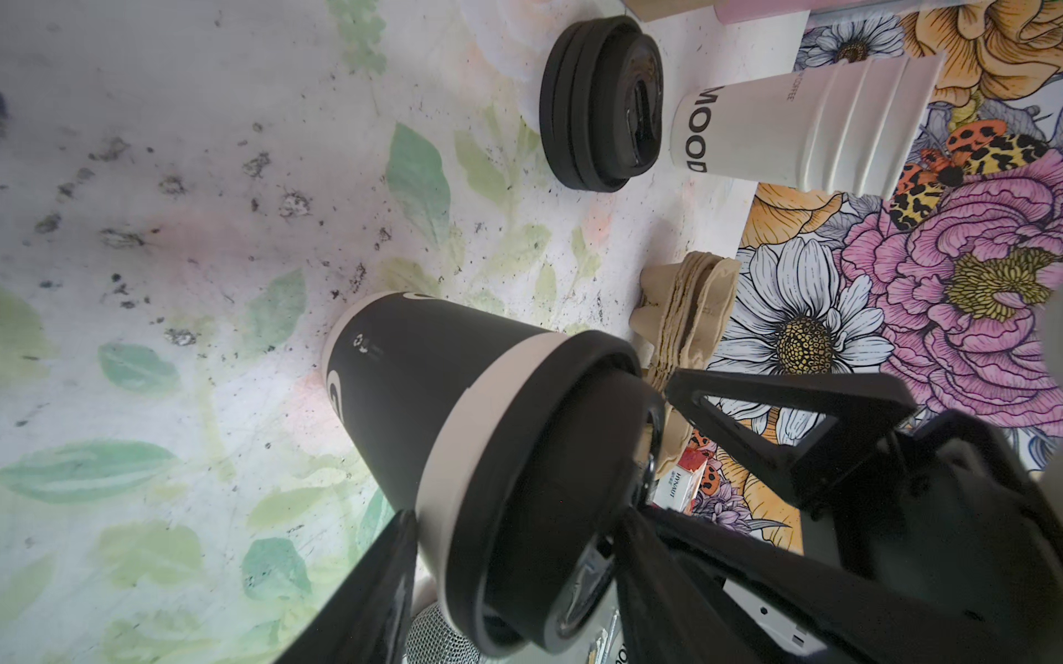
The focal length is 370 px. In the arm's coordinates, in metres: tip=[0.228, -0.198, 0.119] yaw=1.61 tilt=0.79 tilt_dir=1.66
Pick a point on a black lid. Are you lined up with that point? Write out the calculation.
Black lid: pixel (547, 460)
Going straight down, the gripper lands at: (520, 532)
Error right in the picture ≈ 0.004 m
Error up in the picture ≈ 0.023 m
Picture right, in the arm's axes = (cos(yaw), sin(yaw)) = (cos(1.61), sin(1.61)) = (-0.039, 0.999)
Picture up, in the arm's axes = (-sin(yaw), cos(yaw)) = (-0.999, -0.039)
Move = error right × picture right + error up × picture up = 0.004 × (-0.039, 0.999) + 0.023 × (-0.999, -0.039) = (-0.023, 0.003) m
Goal = tip + move = (0.228, -0.198) + (-0.023, 0.003) = (0.205, -0.195) m
Distance to move = √((-0.023)² + 0.003²) = 0.023 m
Lined up (within 0.02 m)? 0.023 ≥ 0.02, so no
